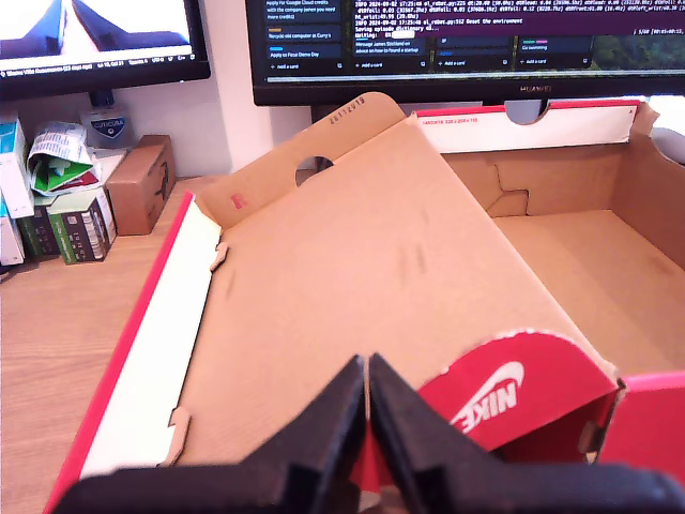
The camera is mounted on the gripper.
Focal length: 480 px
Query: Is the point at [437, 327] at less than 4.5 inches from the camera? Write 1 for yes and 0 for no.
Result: 0
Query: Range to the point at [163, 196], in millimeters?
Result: About 518 millimeters.
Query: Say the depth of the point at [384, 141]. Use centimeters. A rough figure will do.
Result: About 41 centimeters.
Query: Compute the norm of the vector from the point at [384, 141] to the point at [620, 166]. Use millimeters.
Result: About 239 millimeters.
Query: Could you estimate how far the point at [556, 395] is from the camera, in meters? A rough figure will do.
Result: About 0.15 meters.
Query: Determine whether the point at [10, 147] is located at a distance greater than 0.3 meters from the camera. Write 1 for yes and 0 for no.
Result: 1
